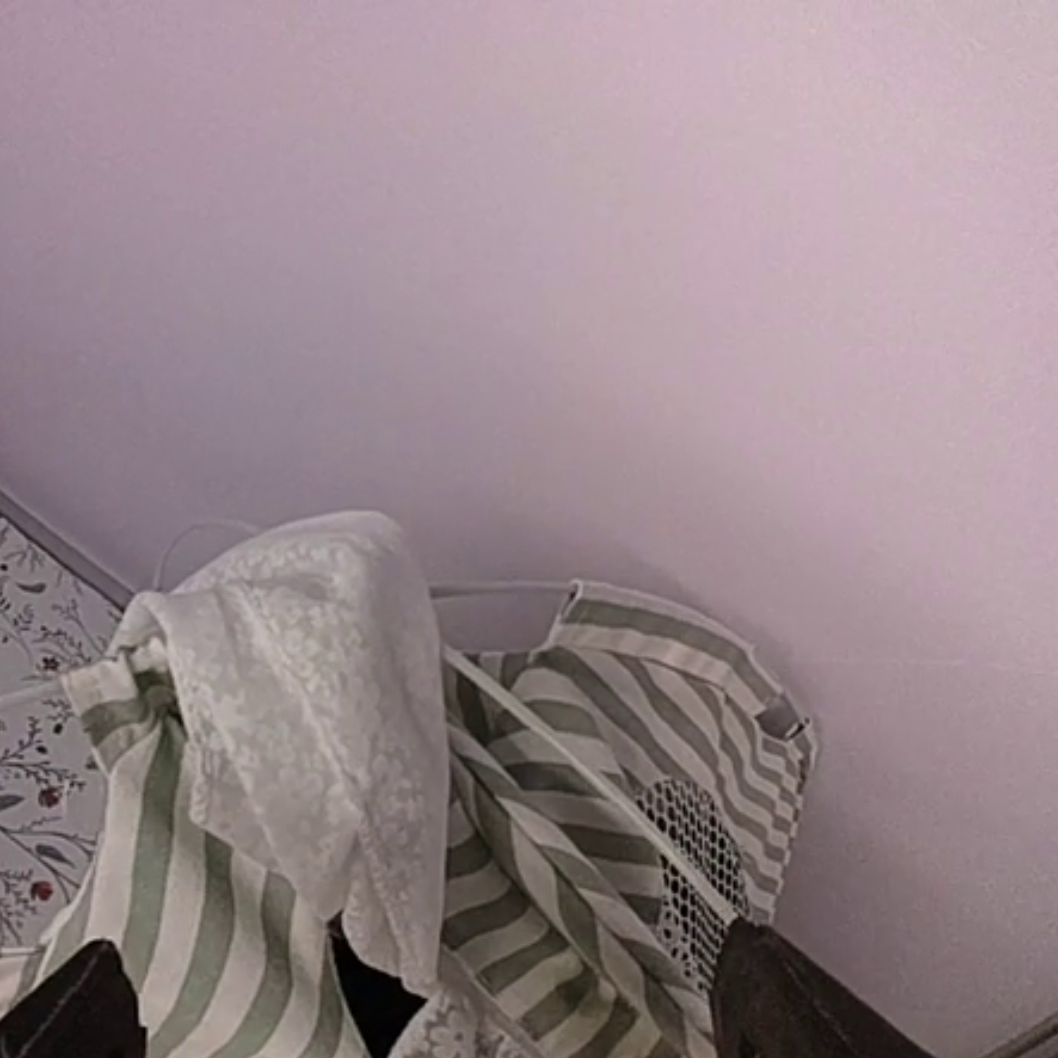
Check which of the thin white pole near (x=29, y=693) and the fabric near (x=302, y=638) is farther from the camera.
the thin white pole

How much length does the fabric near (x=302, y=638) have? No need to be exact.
10 cm

